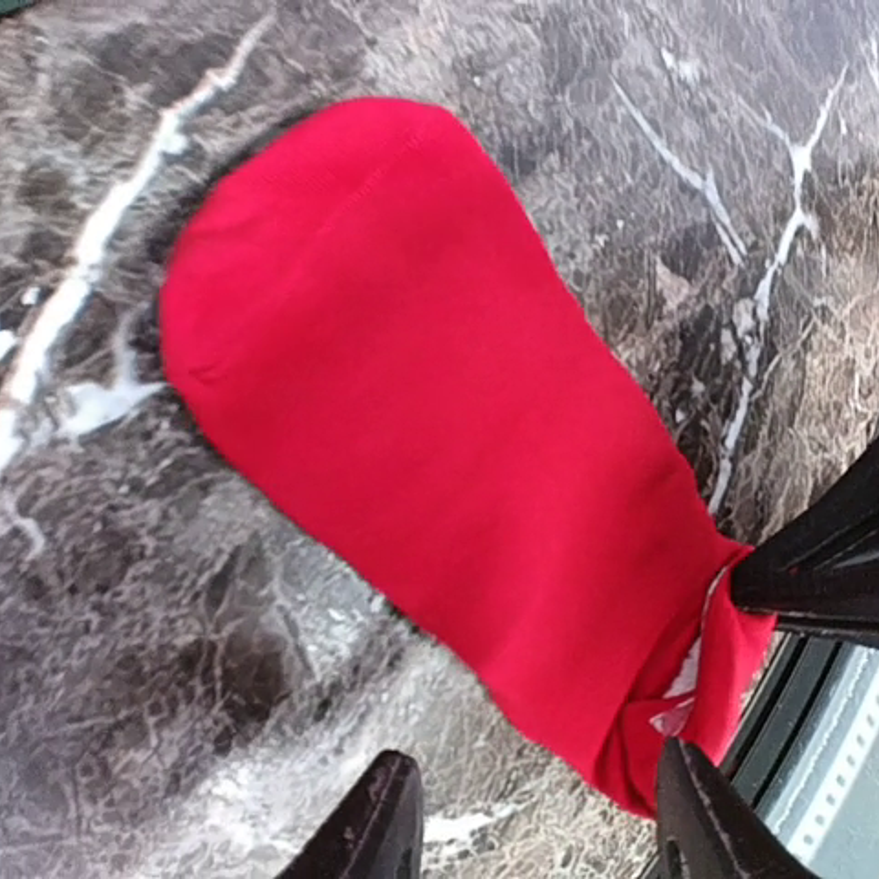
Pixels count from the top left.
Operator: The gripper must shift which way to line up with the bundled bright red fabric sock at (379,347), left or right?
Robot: left
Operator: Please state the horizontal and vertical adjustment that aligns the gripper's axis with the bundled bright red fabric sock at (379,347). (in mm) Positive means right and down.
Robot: [-30, -53]
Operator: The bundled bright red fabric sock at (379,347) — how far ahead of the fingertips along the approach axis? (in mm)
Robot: 55
